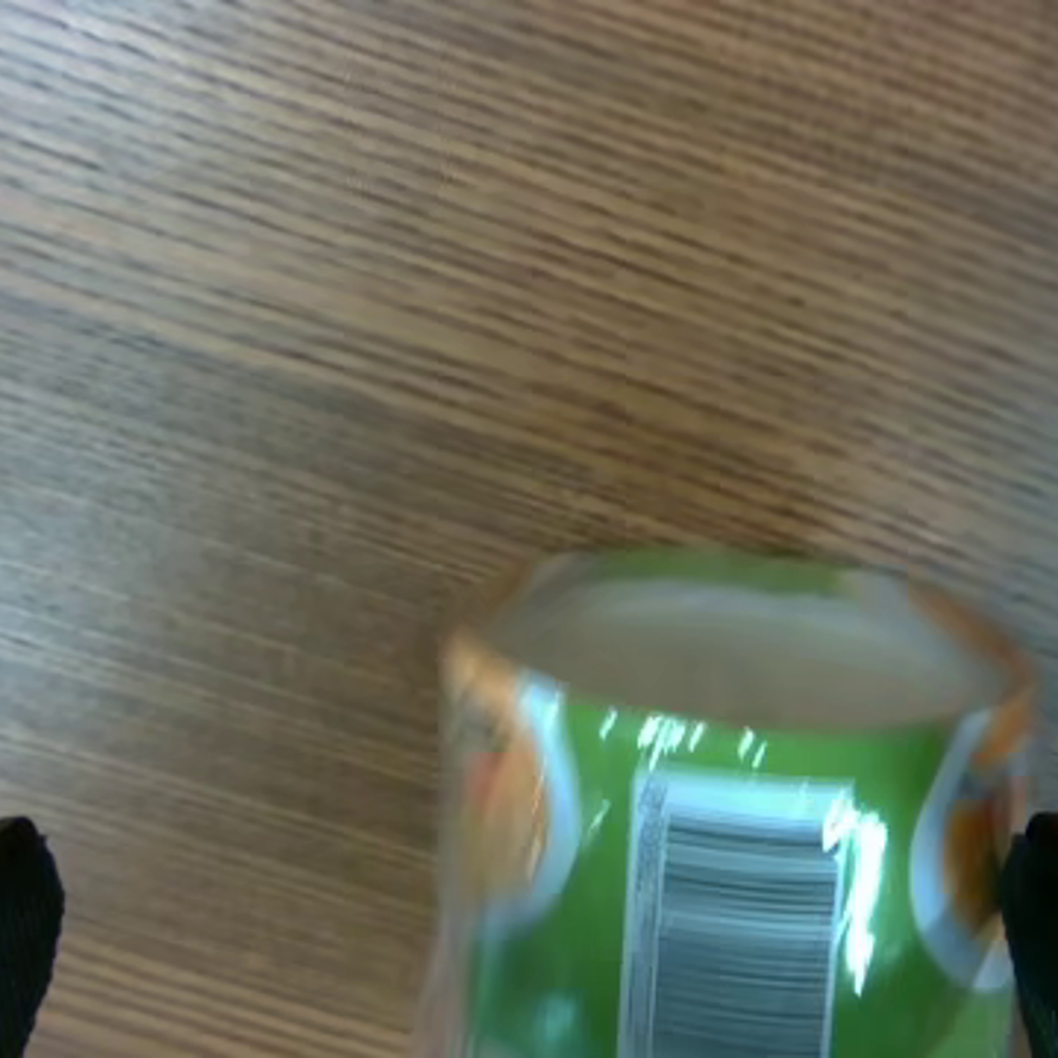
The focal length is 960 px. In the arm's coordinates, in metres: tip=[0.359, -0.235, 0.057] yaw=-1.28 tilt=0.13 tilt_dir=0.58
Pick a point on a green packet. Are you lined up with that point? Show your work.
Green packet: pixel (627, 938)
Where the gripper would land: (527, 844)
Error right in the picture ≈ 0.011 m
Error up in the picture ≈ -0.006 m
Picture right, in the arm's axes = (cos(yaw), sin(yaw)) = (cos(-1.28), sin(-1.28)) = (0.287, -0.958)
Picture up, in the arm's axes = (-sin(yaw), cos(yaw)) = (0.958, 0.287)
Move = error right * picture right + error up * picture up = 0.011 * (0.287, -0.958) + (-0.006) * (0.958, 0.287) = (-0.003, -0.012) m
Target = tip + move = (0.359, -0.235) + (-0.003, -0.012) = (0.356, -0.247) m
Distance to move = sqrt((-0.003)^2 + (-0.012)^2) = 0.012 m
Lined up (within 0.02 m)? 0.012 < 0.02, so yes
